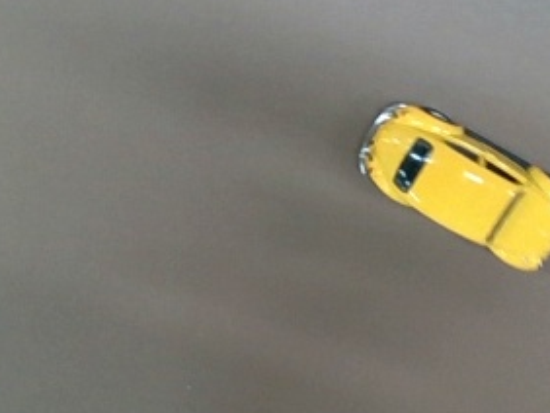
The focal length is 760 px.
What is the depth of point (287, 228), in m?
0.398
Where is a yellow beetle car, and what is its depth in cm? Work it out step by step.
Position in the image: (435, 166)
Edge pixels: (444, 224), (491, 141)
Apparent size = √((491 − 444)² + (224 − 141)²) = 95 px
Actual size ≈ 4.7 cm
Distance = focal length × actual size / apparent size = 760 × 4.7 / 95 = 37.6 cm
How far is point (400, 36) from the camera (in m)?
0.361
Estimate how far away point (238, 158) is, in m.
0.388
